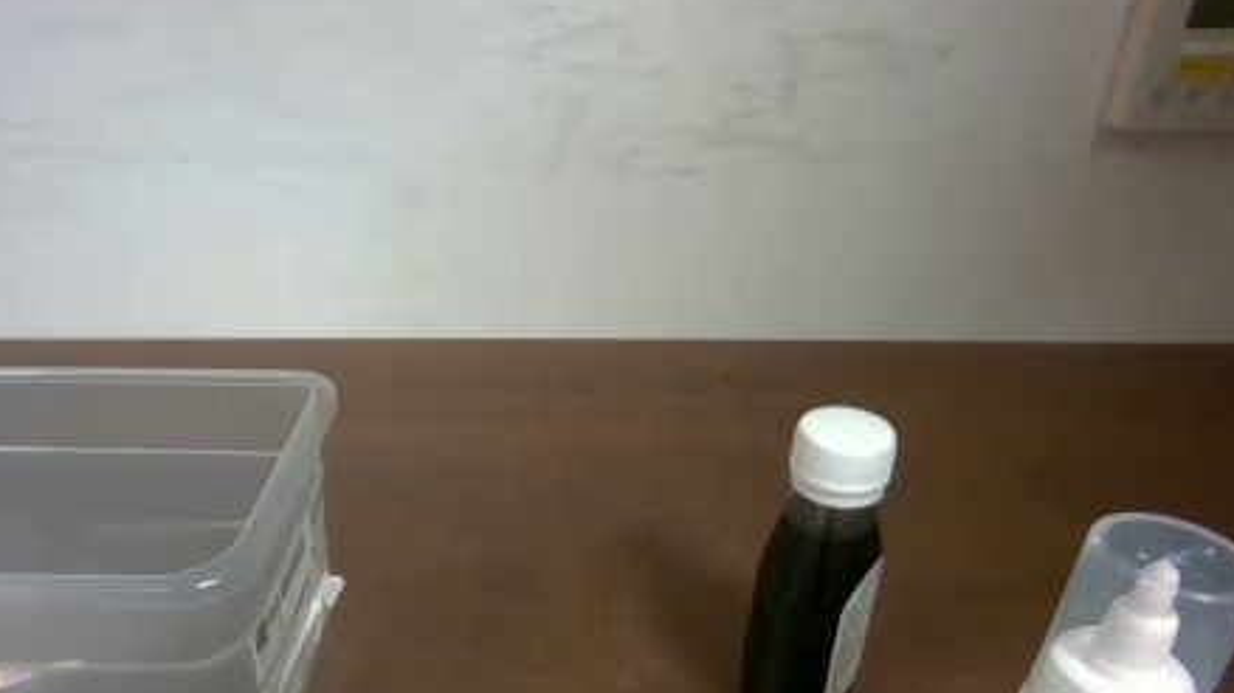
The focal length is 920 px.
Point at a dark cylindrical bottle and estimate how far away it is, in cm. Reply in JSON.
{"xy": [824, 547], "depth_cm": 28.6}
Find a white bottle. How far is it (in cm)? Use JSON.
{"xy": [1131, 671], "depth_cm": 17.1}
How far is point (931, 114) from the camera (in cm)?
55.0
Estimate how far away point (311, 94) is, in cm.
56.4
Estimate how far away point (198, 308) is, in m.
0.638
